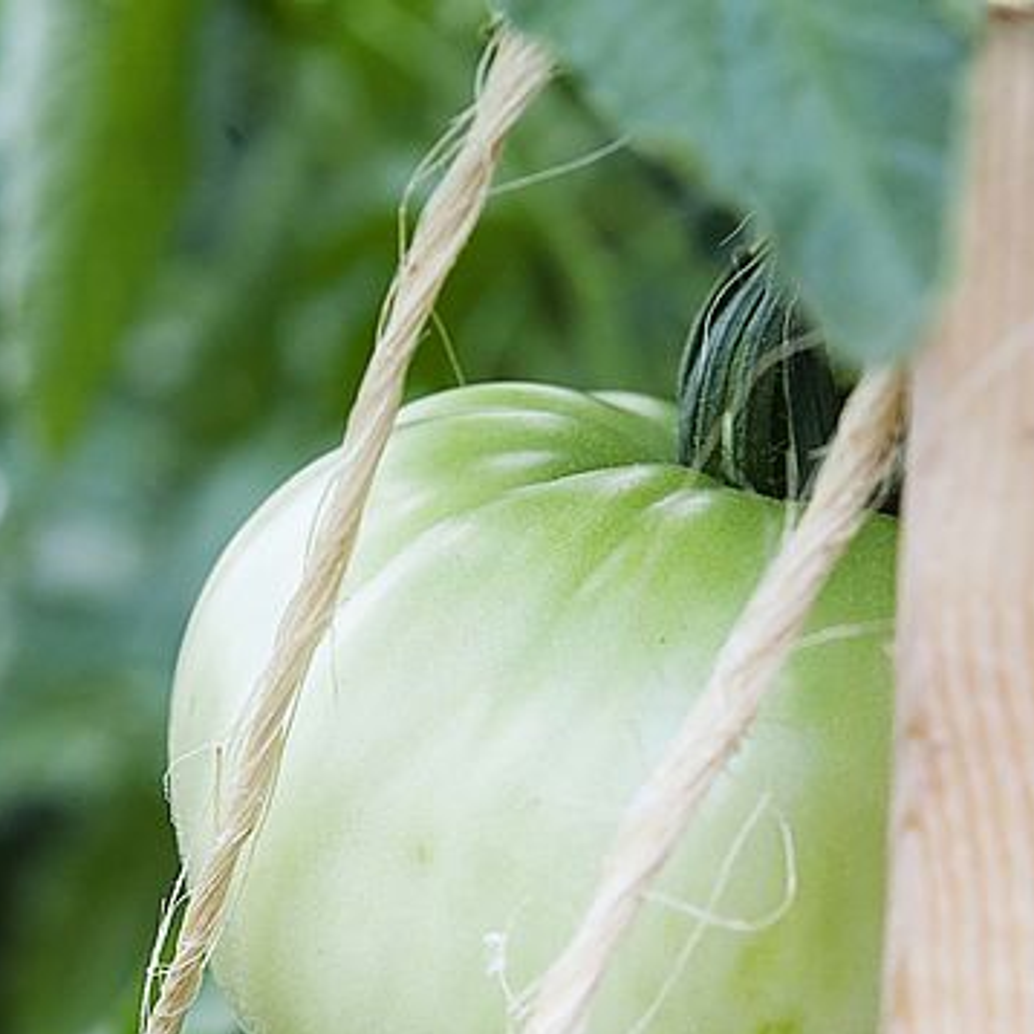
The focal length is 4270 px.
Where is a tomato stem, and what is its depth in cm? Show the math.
Pixel: (755, 388)
Edge pixels: (746, 252), (769, 495)
Apparent size = sqrt((769 - 746)^2 + (495 - 252)^2) = 244 px
Physical size: about 1.8 cm
Distance from the camera = focal length * physical size / apparent size = 4270 * 1.8 / 244 = 31.5 cm
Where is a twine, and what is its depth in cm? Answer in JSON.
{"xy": [261, 746], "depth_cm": 29.3}
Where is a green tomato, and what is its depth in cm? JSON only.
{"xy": [518, 827], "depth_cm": 28.9}
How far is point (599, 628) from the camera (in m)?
0.29
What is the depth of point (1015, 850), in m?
0.27
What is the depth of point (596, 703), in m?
0.29
